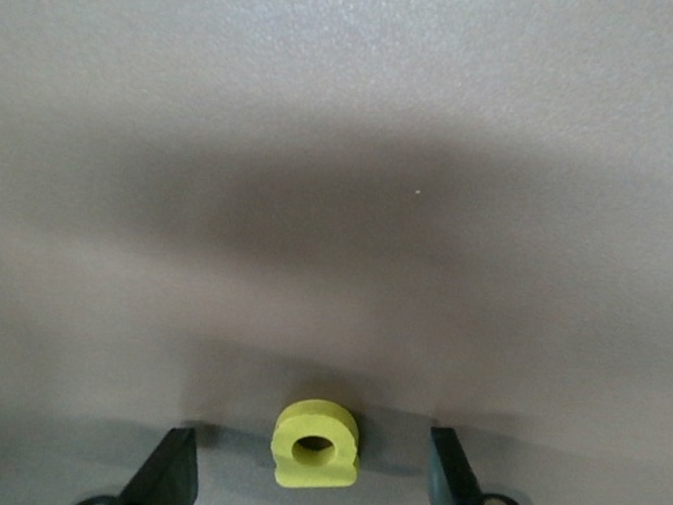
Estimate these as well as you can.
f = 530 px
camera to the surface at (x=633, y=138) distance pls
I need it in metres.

Looks like 0.124m.

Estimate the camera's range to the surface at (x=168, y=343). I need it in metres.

Maybe 0.146m.

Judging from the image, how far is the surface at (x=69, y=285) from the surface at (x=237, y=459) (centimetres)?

Best guess: 7.0cm.

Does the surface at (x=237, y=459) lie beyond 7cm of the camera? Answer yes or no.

Yes

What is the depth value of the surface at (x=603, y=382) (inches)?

Roughly 5.7in from the viewpoint.

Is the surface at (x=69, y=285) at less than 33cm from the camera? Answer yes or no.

Yes

